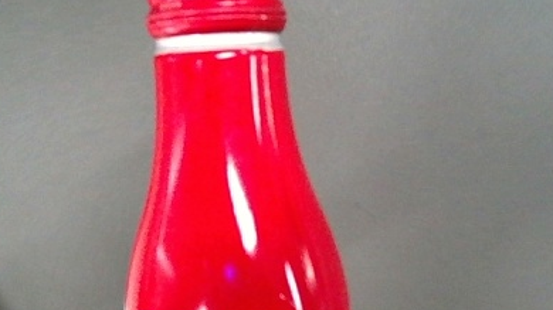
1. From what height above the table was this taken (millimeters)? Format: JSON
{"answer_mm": 274}
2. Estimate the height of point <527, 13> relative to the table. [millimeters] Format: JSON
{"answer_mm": 0}
